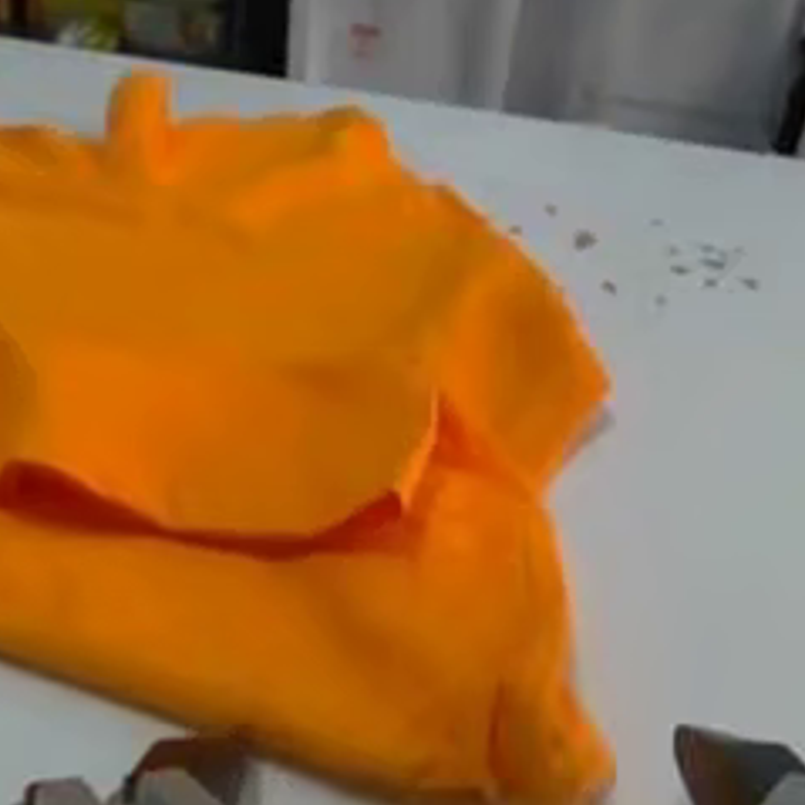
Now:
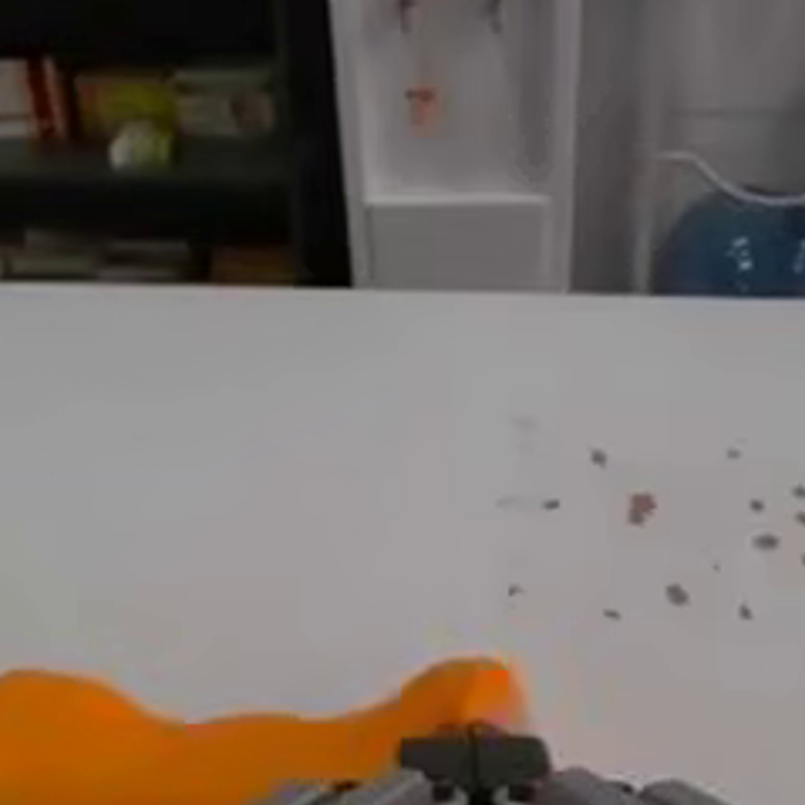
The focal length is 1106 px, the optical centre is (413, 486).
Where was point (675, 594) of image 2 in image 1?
[609, 288]
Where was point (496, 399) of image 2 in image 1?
[469, 168]
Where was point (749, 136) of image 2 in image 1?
[657, 126]
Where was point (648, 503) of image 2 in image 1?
[589, 238]
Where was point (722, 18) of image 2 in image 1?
[646, 12]
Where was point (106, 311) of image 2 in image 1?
[129, 72]
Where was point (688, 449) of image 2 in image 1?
[622, 215]
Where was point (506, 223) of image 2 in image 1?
hidden
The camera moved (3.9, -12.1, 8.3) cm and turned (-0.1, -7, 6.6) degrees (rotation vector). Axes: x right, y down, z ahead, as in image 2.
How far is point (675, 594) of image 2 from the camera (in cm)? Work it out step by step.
Match in image 1: (609, 288)
Lens distortion: small
With the camera's turn undone = (609, 288) rotated by (0.1, 7, -6.6) degrees = (727, 251)
Shift in y = 251 - 594 = -343 px
Pixels from centre = 251 - 486 = -235 px
Depth = (focal length * move down - pixels from centre * move ahead) / shift = (1106 * (-12.1) - (-235) * 8.3) / (-343) = (-13382.6 - (-1950.5)) / (-343) = -11432.1 / (-343) = 33.3 cm
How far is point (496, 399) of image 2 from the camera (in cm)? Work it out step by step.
Match in image 1: (469, 168)
Lens distortion: small
With the camera's turn undone = (469, 168) rotated by (0.1, 7, -6.6) degrees = (568, 150)
Shift in y = 150 - 399 = -249 px
Pixels from centre = 150 - 486 = -336 px
Depth = (focal length * move down - pixels from centre * move ahead) / shift = (1106 * (-12.1) - (-336) * 8.3) / (-249) = (-13382.6 - (-2788.8)) / (-249) = -10593.8 / (-249) = 42.5 cm
